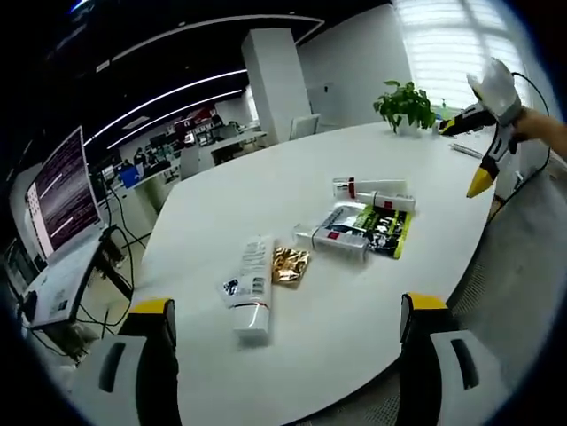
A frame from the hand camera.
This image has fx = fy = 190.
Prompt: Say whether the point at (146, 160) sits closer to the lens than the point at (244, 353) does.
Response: no

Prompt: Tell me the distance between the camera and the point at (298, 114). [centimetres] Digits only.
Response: 280.6

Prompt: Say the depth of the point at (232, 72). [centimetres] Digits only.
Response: 371.2

